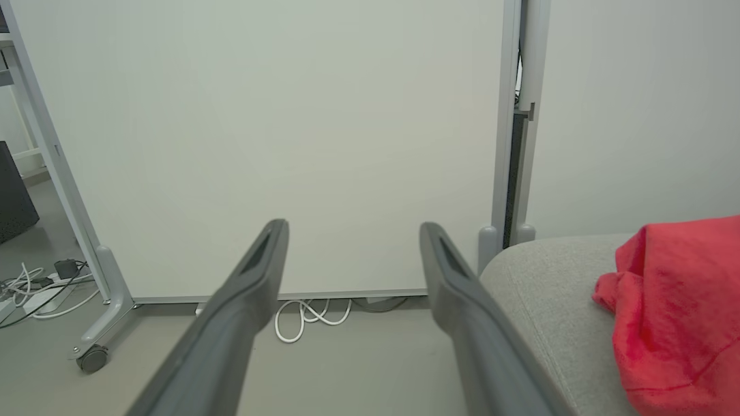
### What is the true 3D distance from the seat at (551, 290) to point (661, 99) in metres?
0.522 m

### Is point (348, 117) nearer the camera than the seat at (551, 290), or is it the reverse?
the seat at (551, 290)

### Please determine how far apart point (25, 207) and point (271, 64) are. Give it in metres.
2.055 m

### Checking: how far is point (190, 259) from my camera right now in metres?
0.817 m

### Along the viewing direction, how far away is point (25, 207) in metres?
1.710 m

### Give me the range from the camera to point (294, 103). Give it in metres.
0.662 m

